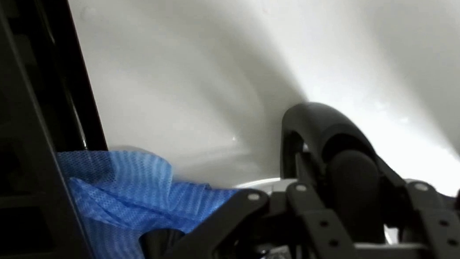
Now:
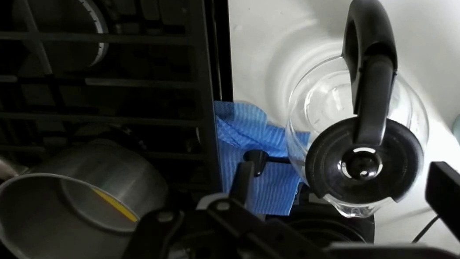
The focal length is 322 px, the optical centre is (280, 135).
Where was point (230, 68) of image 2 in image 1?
[89, 92]
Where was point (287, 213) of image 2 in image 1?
out of view
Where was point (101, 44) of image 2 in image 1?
out of view
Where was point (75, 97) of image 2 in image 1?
out of view
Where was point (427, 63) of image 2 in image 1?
[427, 58]
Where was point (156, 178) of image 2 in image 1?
out of view
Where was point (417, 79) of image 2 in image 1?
[412, 86]
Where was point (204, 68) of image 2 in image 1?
[18, 97]
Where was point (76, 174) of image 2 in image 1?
out of view
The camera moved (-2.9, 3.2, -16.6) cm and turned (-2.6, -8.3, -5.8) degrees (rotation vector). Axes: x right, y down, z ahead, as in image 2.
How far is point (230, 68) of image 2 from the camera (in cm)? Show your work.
In image 1: (89, 92)
Lens distortion: small
With the camera's turn undone = (89, 92) rotated by (2.6, 8.3, 5.8) degrees = (152, 65)
Shift in x = 152 − 230 = -78 px
Pixels from centre = 152 − 280 = -128 px
Depth = (focal length × move right − pixels from centre × move ahead) / shift = (322 × (-2.9) − (-128) × (-16.6)) / (-78) = (-933.8 − 2124.8) / (-78) = -3058.6 / (-78) = 39.2 cm
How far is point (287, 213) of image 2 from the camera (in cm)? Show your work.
In image 1: out of view, so can't triangulate
Estimated depth ≈ 43.9 cm
